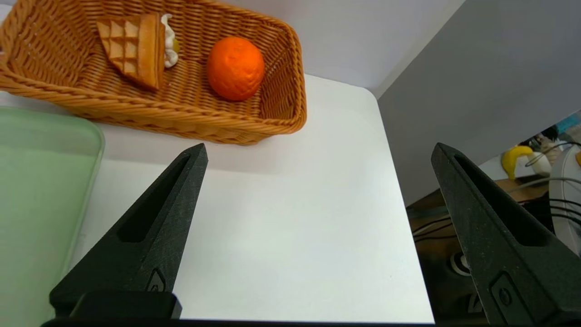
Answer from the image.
(1) i need the depth for the brown basket
[centimetres]
Solution: 31.8
(2) Where along the depth axis is the waffle slice, counting from the camera, in centimetres?
Solution: 33.7
(3) How far is the brown basket at pixel (57, 69) to the waffle slice at pixel (132, 34), in centimetres?
Solution: 8.7
